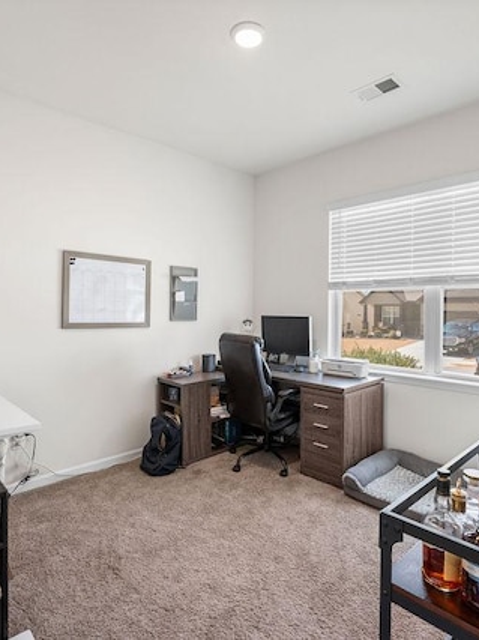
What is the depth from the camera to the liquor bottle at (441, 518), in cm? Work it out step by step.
Edge pixels: (441, 468), (441, 591)
True size parallel to the image plane ≈ 30.5 cm
Size in pixels = 591 - 468 = 123 px
Focal length ≈ 390 px
Depth = focal length * true size / size in pixels = 390 * 30.5 / 123 = 96.7 cm
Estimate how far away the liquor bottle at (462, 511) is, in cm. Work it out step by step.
Edge pixels: (462, 476), (464, 538)
True size parallel to the image plane ≈ 15.3 cm
Size in pixels = sqrt((464 - 462)^2 + (538 - 476)^2) = 62 px
Depth = focal length * true size / size in pixels = 390 * 15.3 / 62 = 96.2 cm
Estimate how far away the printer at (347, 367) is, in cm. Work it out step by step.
Edge pixels: (321, 366), (368, 370)
True size parallel to the image plane ≈ 39.6 cm
Size in pixels = sqrt((368 - 321)^2 + (370 - 366)^2) = 47 px
Depth = focal length * true size / size in pixels = 390 * 39.6 / 47 = 328.6 cm
